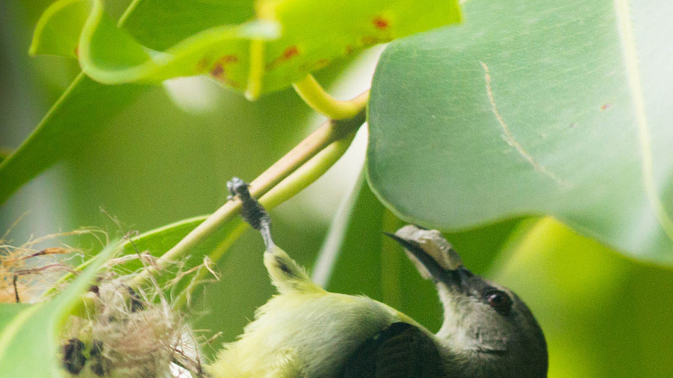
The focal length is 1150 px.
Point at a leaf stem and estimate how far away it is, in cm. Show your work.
Position in the image: (281, 175)
Opposite edges: (163, 261), (369, 95)
Size in pixels = sqrt((369 - 163)**2 + (261 - 95)**2) = 265 px
Actual size ~ 4.8 cm
Depth = focal length * actual size / size in pixels = 1150 * 4.8 / 265 = 20.8 cm
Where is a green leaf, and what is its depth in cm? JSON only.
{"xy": [171, 10], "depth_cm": 22.5}
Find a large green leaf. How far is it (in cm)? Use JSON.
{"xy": [596, 71], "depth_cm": 17.7}
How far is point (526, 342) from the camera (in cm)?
22.8
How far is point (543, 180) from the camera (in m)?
0.161
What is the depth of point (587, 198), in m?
0.156
